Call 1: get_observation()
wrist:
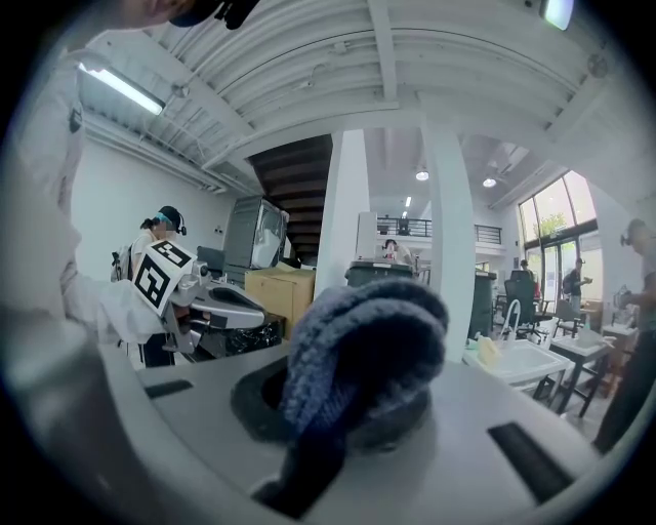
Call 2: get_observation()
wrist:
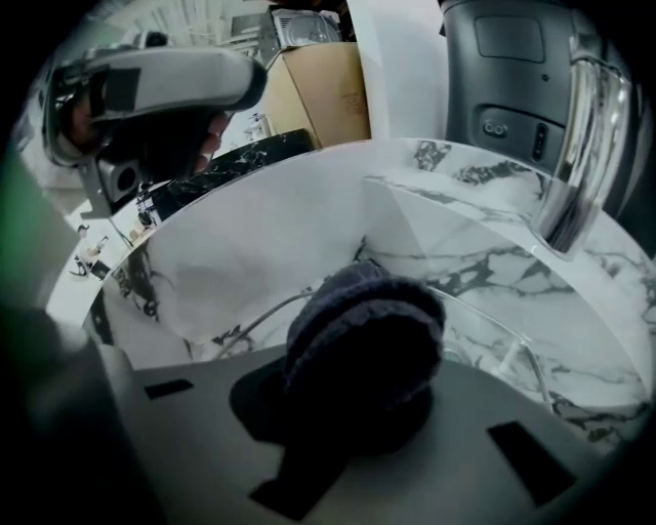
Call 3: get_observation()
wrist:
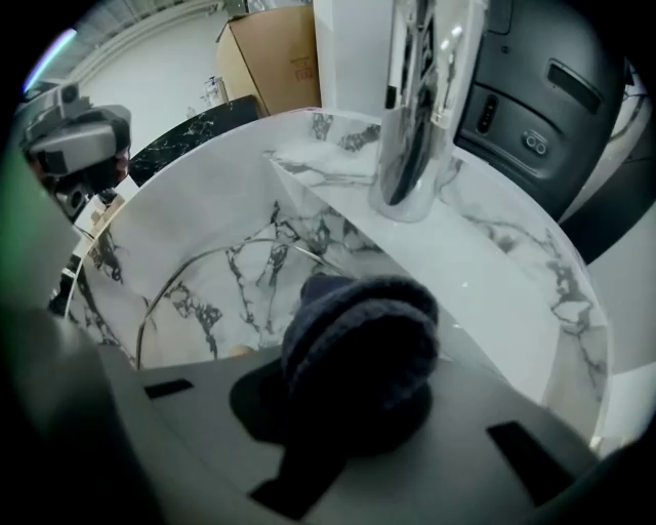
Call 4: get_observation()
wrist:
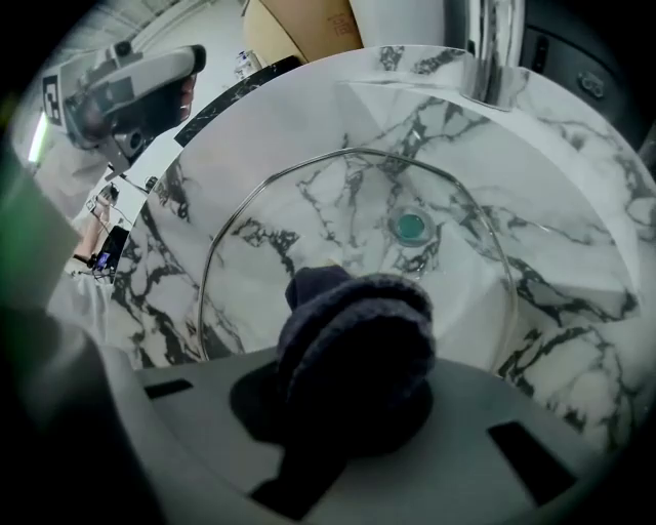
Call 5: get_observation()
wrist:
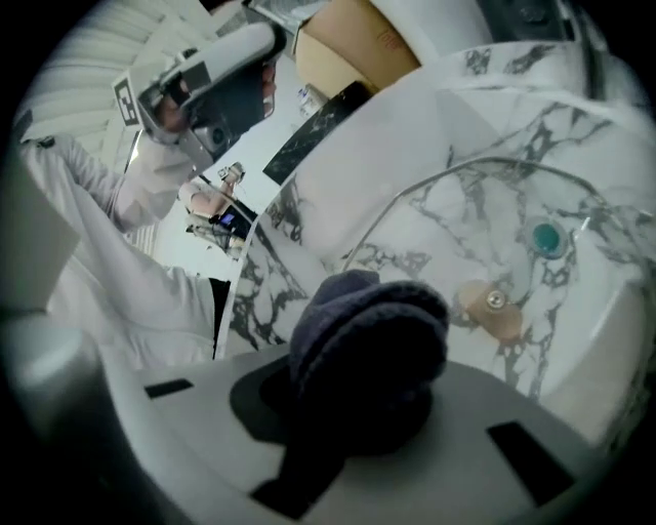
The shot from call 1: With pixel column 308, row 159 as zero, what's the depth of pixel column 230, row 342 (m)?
-1.21 m.
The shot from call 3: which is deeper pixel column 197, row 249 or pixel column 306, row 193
Pixel column 197, row 249.
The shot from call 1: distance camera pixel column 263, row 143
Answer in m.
1.47 m.
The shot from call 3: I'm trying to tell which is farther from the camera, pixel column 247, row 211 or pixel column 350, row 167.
Pixel column 247, row 211.
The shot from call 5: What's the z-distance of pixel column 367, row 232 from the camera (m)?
0.19 m.
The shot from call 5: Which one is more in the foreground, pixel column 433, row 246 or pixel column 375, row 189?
Pixel column 433, row 246.
